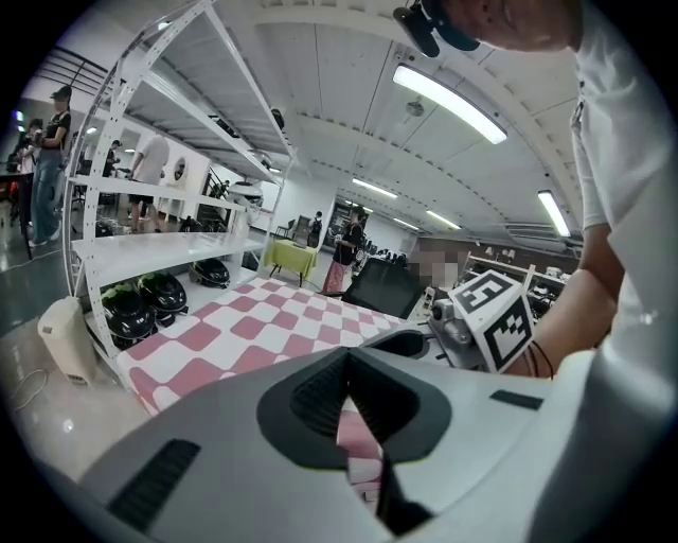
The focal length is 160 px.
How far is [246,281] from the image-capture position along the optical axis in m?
1.798

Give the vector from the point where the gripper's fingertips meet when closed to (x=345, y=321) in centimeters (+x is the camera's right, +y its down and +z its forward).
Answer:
(0.6, 12.7, 44.1)

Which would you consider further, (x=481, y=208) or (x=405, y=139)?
(x=481, y=208)

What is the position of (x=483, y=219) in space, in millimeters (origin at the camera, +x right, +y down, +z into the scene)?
(3632, -1336, 3228)

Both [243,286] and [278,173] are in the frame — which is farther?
[278,173]

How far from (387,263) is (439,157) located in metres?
2.455

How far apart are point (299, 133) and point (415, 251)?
4.388 m

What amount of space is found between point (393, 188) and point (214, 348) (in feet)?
15.888

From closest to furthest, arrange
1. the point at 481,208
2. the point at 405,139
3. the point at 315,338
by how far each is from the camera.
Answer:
the point at 315,338
the point at 405,139
the point at 481,208

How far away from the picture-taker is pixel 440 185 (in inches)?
113.49

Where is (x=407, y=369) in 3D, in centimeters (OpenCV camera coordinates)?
(3.3, 4.9, 7.0)

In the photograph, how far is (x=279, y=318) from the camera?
16.98 inches

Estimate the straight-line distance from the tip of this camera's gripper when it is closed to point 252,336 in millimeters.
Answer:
318

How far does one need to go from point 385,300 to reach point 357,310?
0.414 m

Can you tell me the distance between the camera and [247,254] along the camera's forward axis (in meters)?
2.472

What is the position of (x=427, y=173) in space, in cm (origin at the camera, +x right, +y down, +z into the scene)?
(166.0, -190.0, 262.8)

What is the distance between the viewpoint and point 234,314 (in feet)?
1.210

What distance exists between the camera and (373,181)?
164.10 inches

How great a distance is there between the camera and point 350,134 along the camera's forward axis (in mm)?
2284

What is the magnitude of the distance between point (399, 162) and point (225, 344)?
11.814 ft

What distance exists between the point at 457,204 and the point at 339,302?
4272 millimetres

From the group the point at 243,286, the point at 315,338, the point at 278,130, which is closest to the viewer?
the point at 315,338

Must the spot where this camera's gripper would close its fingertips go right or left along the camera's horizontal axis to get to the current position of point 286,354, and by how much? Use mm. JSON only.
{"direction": "left", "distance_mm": 129}

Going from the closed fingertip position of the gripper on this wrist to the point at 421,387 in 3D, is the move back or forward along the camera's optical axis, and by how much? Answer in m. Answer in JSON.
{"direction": "back", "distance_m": 0.055}

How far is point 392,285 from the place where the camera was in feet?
3.432

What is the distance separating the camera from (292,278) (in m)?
2.985

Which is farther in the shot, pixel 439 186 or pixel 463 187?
pixel 439 186
